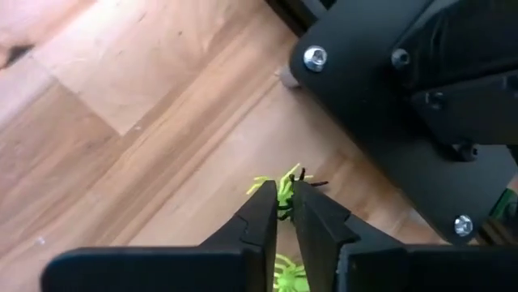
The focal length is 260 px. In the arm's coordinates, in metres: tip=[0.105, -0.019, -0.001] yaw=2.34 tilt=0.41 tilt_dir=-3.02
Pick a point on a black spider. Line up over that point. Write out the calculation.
Black spider: at (286, 208)
Spot straight below the gripper: (277, 183)
Error right in the picture ≈ 0.003 m
Error up in the picture ≈ -0.011 m
Picture right, in the arm's axes = (cos(yaw), sin(yaw)) = (cos(2.34), sin(2.34)) = (-0.696, 0.718)
Picture up, in the arm's axes = (-sin(yaw), cos(yaw)) = (-0.718, -0.696)
Move = error right × picture right + error up × picture up = 0.003 × (-0.696, 0.718) + (-0.011) × (-0.718, -0.696) = (0.006, 0.010) m
New position = tip + move = (0.105, -0.019) + (0.006, 0.010) = (0.111, -0.009) m
Length of the move = √(0.006² + 0.010²) = 0.012 m
Lined up before the move (within 0.02 m)? 0.012 < 0.02, so yes
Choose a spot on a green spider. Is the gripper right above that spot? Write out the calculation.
Green spider: at (290, 280)
Spot straight below the gripper: (277, 183)
Error right in the picture ≈ 0.005 m
Error up in the picture ≈ -0.047 m
Picture right, in the arm's axes = (cos(yaw), sin(yaw)) = (cos(2.34), sin(2.34)) = (-0.696, 0.718)
Picture up, in the arm's axes = (-sin(yaw), cos(yaw)) = (-0.718, -0.696)
Move = error right × picture right + error up × picture up = 0.005 × (-0.696, 0.718) + (-0.047) × (-0.718, -0.696) = (0.030, 0.036) m
New position = tip + move = (0.105, -0.019) + (0.030, 0.036) = (0.135, 0.017) m
Length of the move = √(0.030² + 0.036²) = 0.047 m
Lined up (within 0.02 m)? 0.047 ≥ 0.02, so no
